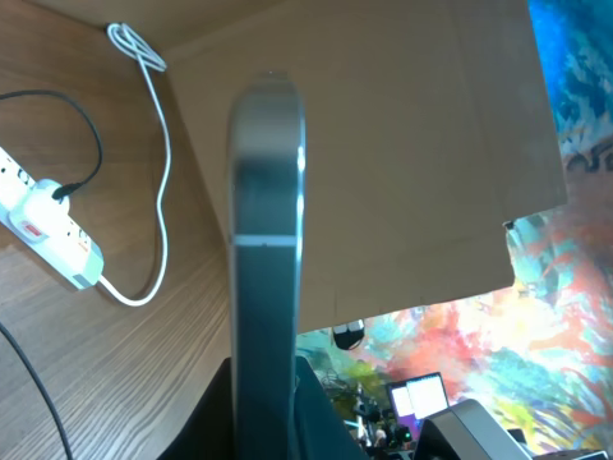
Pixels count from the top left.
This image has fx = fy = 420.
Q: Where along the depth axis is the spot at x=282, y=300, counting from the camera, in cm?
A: About 6.0 centimetres.
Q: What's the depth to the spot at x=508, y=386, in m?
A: It's 2.535 metres away.
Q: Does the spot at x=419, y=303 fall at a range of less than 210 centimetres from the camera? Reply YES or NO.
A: YES
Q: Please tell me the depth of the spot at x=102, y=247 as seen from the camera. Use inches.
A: Its depth is about 23.2 inches.
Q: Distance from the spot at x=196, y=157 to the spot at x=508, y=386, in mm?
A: The distance is about 2383 millimetres.
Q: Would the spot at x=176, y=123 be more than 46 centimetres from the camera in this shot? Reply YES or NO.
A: YES
